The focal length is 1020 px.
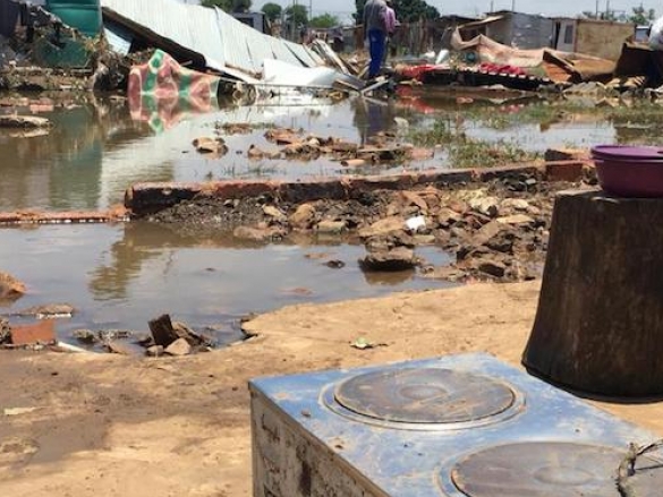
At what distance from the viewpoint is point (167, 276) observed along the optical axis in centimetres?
617

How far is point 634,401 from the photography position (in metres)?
3.97

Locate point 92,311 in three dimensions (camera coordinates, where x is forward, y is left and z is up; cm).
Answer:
(543, 126, -34)

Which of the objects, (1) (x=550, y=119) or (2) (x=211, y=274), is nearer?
(2) (x=211, y=274)

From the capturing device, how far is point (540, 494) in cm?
218

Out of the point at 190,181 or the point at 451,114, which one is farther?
the point at 451,114

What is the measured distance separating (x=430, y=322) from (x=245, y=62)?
2128cm

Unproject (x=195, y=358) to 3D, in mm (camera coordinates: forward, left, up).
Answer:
(4540, 601, -487)

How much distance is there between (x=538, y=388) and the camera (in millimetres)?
2914

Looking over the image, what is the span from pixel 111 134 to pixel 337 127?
3317mm

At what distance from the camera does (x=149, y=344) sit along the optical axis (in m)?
4.88

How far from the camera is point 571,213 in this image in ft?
13.2

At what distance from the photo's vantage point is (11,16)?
21570 mm

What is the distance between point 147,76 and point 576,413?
18.8 metres

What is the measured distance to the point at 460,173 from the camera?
28.5 feet

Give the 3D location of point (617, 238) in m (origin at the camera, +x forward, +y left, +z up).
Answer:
(3.89, -1.09, 0.04)

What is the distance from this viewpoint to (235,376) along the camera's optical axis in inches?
170

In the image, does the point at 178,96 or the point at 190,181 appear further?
the point at 178,96

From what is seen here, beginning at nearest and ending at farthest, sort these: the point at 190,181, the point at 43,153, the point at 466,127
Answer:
1. the point at 190,181
2. the point at 43,153
3. the point at 466,127

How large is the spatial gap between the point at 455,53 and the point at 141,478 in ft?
95.5

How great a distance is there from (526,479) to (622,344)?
6.03ft

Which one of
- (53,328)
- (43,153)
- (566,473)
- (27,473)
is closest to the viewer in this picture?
(566,473)

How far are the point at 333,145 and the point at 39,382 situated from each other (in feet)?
25.5
